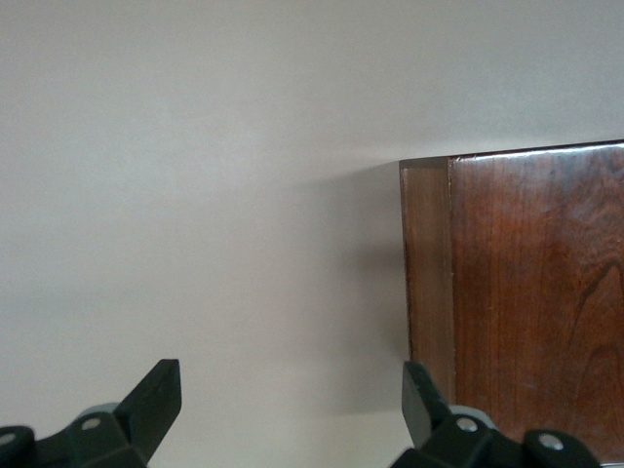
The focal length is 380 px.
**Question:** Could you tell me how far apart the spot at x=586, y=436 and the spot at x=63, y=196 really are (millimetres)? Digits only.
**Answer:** 744

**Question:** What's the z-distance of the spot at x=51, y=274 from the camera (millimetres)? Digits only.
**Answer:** 590

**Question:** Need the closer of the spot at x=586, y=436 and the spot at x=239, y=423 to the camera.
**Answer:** spot at x=586, y=436

